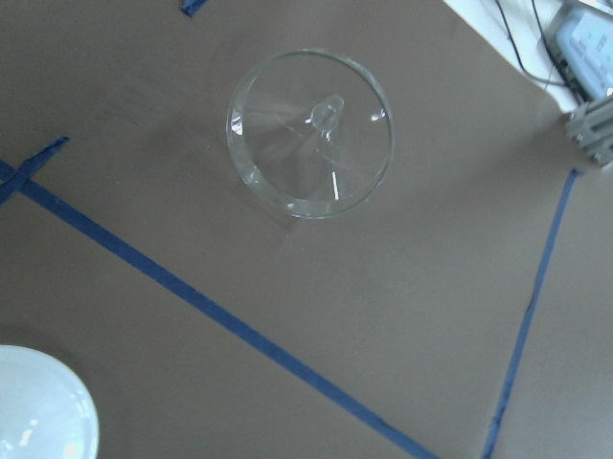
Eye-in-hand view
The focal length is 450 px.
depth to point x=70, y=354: 0.256 meters
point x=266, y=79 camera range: 0.361 meters
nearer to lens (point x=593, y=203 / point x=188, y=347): Point x=188, y=347
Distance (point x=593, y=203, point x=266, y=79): 0.389 meters
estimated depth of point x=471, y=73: 0.466 meters
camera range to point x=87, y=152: 0.289 meters
